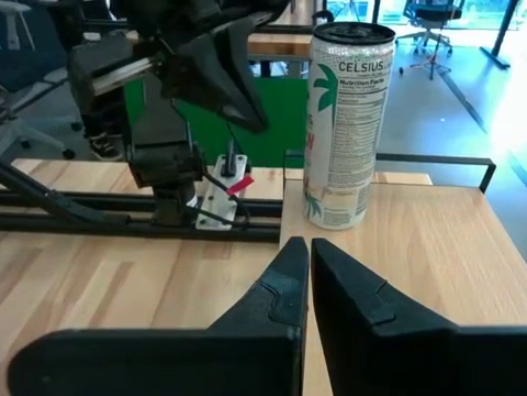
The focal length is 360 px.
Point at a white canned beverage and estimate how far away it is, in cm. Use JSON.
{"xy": [352, 45], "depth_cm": 22.6}
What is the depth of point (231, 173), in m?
0.590
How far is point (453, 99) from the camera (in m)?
3.097
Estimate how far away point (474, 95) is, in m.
3.172
